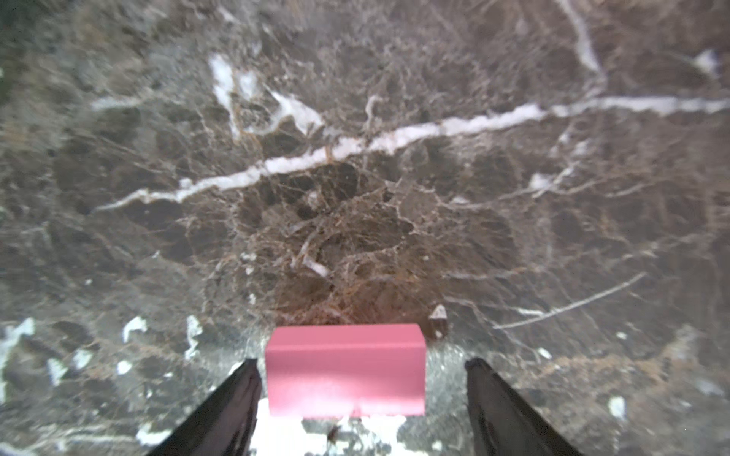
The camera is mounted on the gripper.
Actual length of the pink block, please.
5.9 centimetres
Depth to the pink block, please.
9.5 centimetres
